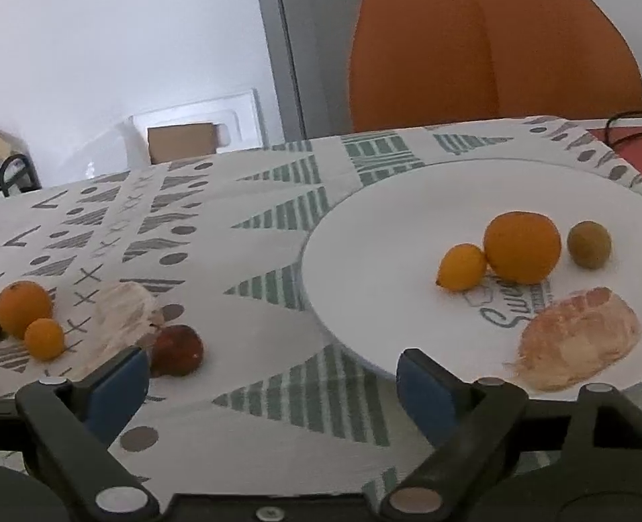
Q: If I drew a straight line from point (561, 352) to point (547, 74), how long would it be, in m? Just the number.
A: 0.652
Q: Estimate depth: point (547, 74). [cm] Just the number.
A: 69.7
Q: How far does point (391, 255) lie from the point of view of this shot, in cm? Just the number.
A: 28.3
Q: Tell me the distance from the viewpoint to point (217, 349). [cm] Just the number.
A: 25.4
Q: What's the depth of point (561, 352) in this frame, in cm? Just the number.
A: 19.6
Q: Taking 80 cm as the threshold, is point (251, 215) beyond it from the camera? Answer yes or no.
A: No.
